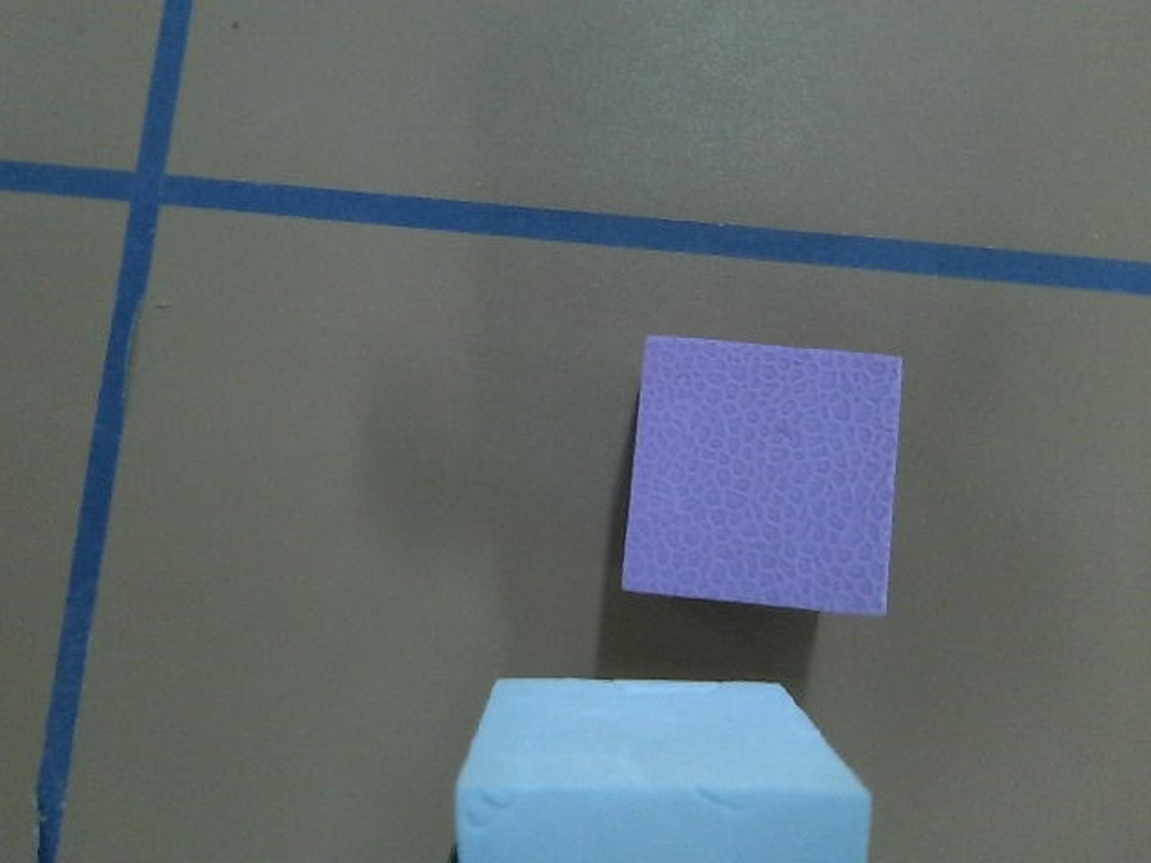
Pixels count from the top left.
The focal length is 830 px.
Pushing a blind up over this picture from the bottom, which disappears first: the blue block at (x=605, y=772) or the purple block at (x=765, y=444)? the blue block
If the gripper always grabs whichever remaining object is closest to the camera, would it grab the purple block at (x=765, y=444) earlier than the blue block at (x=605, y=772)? no
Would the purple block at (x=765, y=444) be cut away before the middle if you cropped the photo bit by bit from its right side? yes
